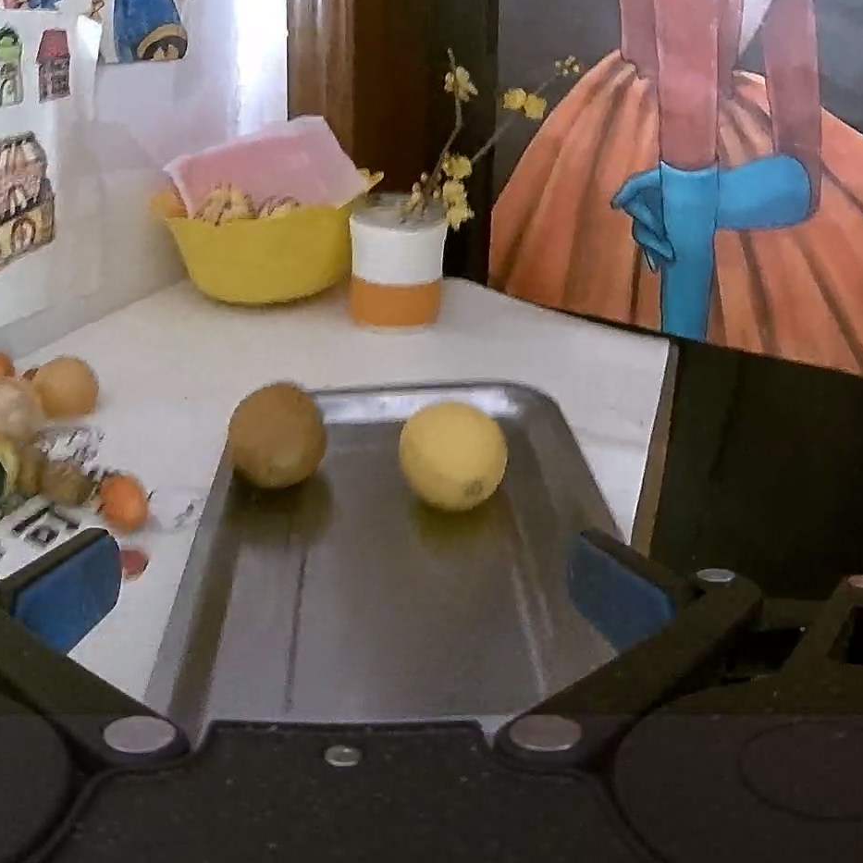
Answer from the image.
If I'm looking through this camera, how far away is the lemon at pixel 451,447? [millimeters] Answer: 344
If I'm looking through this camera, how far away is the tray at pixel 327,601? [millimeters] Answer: 308
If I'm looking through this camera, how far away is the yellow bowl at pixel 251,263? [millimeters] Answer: 597
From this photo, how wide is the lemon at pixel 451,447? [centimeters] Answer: 5.5
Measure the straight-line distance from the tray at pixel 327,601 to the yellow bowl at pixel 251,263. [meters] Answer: 0.358
